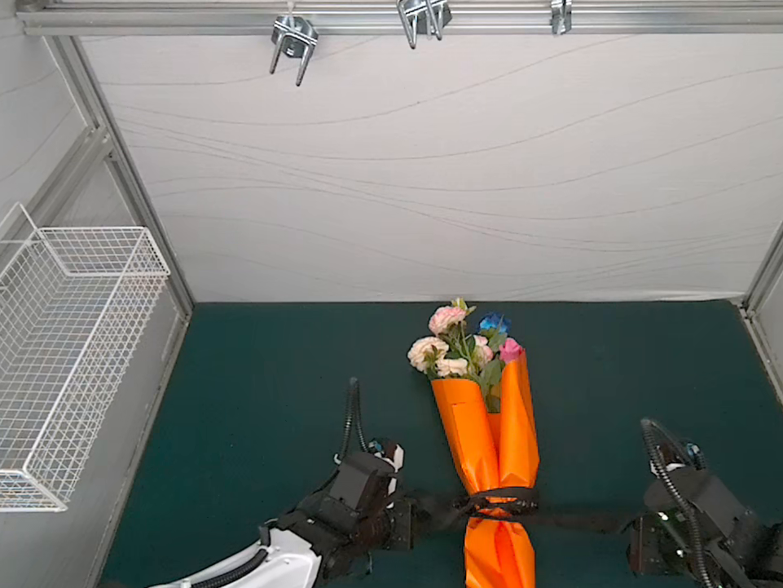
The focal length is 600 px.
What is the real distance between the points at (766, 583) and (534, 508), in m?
0.44
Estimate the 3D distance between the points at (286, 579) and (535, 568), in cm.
40.5
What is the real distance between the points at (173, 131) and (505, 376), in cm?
67.1
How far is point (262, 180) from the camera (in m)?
1.04
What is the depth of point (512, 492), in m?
0.91
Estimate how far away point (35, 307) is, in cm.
76.8
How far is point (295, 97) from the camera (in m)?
0.93
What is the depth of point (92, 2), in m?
0.82
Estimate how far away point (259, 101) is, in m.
0.94
